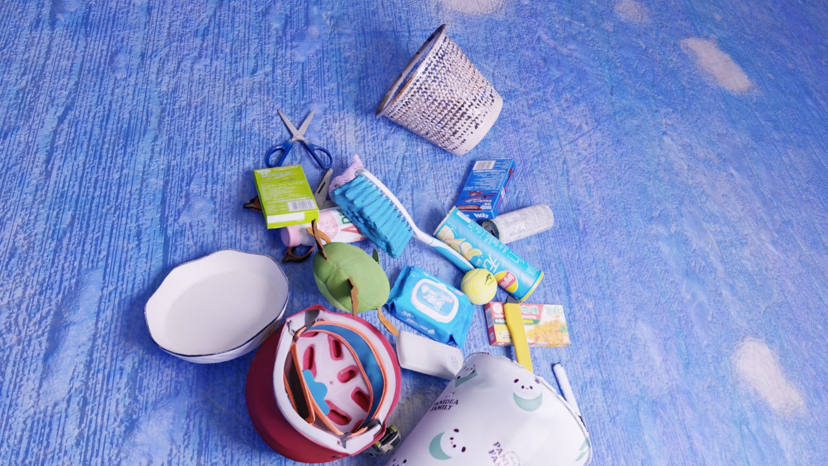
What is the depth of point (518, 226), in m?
1.16
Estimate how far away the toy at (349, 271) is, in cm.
91.6
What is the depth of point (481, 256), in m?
1.08
